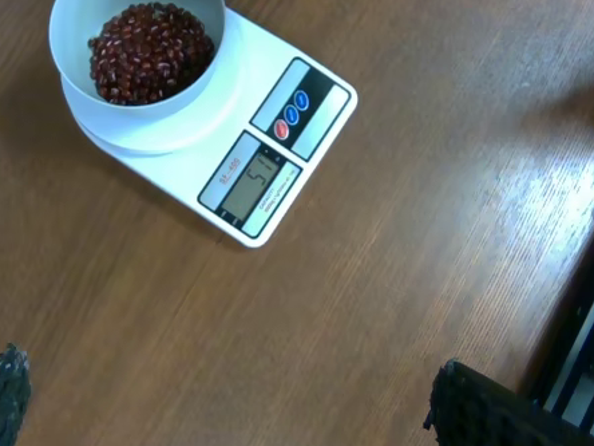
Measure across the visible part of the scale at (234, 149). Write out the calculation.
Physical size ≈ 15.2 cm
Edge pixels: (150, 181), (254, 25)
Apparent size = √((254 - 150)² + (181 - 25)²) = 187 px
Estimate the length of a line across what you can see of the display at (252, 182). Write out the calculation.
Physical size ≈ 5.1 cm
Edge pixels: (232, 213), (269, 159)
Apparent size = √((269 - 232)² + (213 - 159)²) = 65 px
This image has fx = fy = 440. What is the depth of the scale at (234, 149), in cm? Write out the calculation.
Distance = focal length · physical size / apparent size = 440 · 15.2 / 187 = 35.8 cm
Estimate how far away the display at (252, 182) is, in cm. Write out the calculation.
Distance = focal length · physical size / apparent size = 440 · 5.1 / 65 = 34.5 cm
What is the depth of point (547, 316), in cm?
32.9
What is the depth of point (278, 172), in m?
0.339
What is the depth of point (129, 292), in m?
0.347
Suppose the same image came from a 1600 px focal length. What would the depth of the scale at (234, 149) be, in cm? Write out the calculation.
Distance = focal length · physical size / apparent size = 1600 · 15.2 / 187 = 130.1 cm
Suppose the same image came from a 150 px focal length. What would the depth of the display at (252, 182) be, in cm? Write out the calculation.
Distance = focal length · physical size / apparent size = 150 · 5.1 / 65 = 11.8 cm
